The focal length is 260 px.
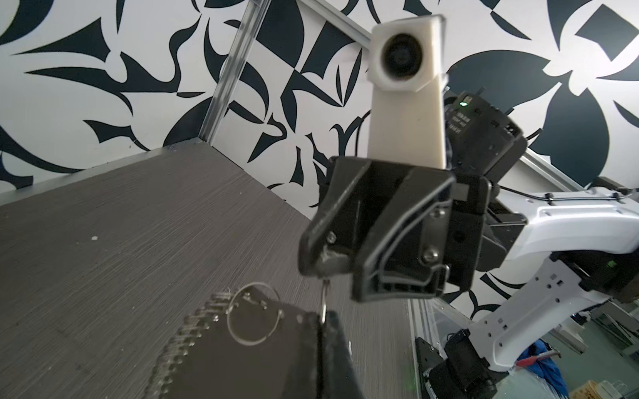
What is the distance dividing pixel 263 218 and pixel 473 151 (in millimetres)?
513

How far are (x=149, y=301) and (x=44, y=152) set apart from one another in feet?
0.92

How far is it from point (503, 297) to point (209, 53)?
3.365 feet

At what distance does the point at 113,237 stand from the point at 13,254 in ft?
0.33

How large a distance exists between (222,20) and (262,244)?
491 mm

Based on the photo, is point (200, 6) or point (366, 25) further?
point (366, 25)

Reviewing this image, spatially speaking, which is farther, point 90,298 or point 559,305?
point 559,305

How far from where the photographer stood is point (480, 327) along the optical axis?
0.47 meters

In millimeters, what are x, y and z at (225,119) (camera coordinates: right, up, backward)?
(-286, 230, -768)

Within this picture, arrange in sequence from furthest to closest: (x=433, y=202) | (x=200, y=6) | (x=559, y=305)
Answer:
1. (x=200, y=6)
2. (x=559, y=305)
3. (x=433, y=202)

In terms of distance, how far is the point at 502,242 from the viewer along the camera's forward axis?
0.823 ft

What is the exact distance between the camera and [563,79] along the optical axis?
1.815 ft

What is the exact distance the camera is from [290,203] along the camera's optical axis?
2.702 feet

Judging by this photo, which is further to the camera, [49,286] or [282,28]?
[282,28]

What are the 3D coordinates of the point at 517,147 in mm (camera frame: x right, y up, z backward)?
(164, 41, -211)

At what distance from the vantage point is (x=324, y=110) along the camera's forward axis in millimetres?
695

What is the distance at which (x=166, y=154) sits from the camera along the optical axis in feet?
2.00

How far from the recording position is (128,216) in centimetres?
44.2

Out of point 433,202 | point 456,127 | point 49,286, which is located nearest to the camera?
point 433,202

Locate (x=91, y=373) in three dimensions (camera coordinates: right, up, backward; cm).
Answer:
(-24.6, -17.5, -29.1)

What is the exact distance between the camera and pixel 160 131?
60.9 cm

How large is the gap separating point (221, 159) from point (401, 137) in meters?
0.66

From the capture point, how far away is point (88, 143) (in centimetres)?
45.8
